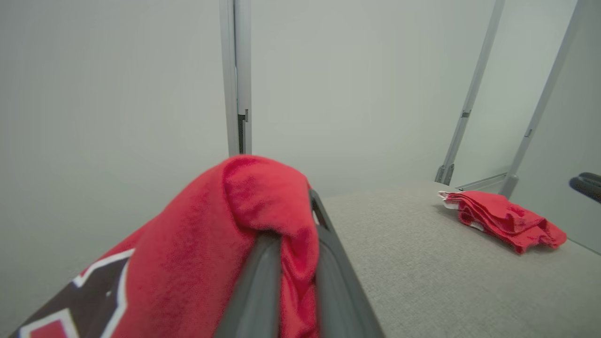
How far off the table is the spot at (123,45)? 25.8cm
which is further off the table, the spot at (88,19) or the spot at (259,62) the spot at (88,19)
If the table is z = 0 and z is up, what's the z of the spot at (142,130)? 8.0cm
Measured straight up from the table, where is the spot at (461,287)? 0.0cm
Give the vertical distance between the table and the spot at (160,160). 0.0cm
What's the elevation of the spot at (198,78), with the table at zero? 20.2cm
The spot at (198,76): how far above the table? 20.7cm
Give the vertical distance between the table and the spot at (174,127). 8.4cm
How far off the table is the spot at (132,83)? 18.5cm
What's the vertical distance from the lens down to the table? 22.0cm
